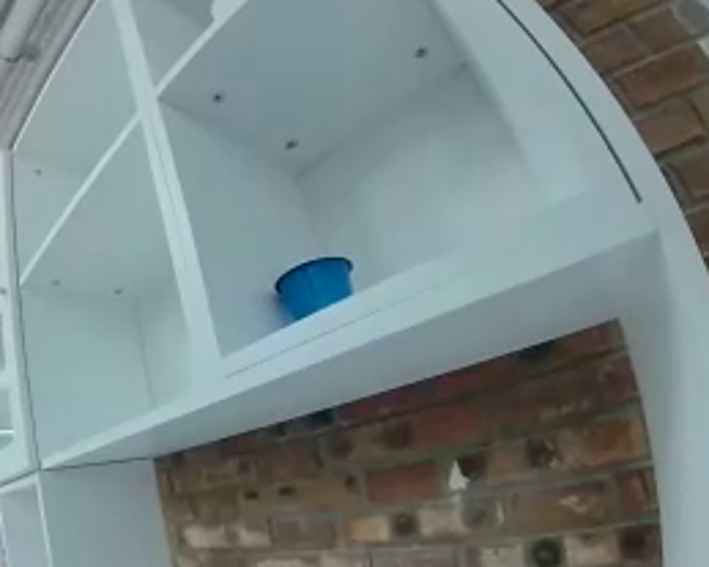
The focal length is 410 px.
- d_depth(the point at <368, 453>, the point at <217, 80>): 13.8 centimeters
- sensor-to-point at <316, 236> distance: 55.8 centimeters
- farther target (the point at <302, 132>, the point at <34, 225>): The point at <34, 225>
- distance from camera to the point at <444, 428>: 53.0 centimeters
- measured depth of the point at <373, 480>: 55.0 centimeters
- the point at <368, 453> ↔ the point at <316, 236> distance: 29.7 centimeters
